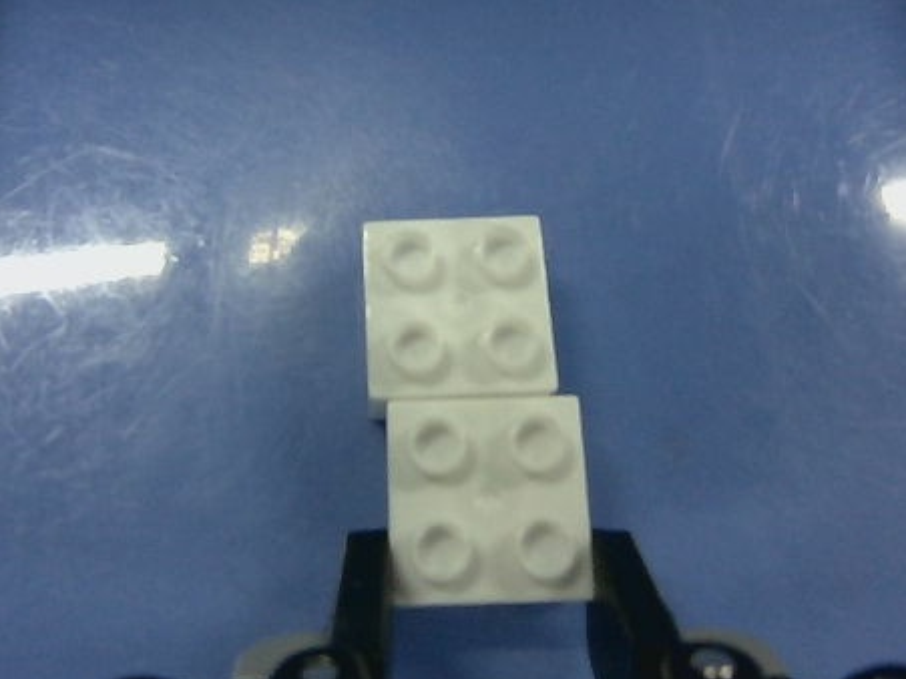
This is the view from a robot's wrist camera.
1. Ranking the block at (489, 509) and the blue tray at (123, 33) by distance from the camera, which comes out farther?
The blue tray
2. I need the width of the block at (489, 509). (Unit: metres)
About 0.03 metres
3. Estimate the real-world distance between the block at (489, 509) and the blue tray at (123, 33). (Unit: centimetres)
About 13 centimetres
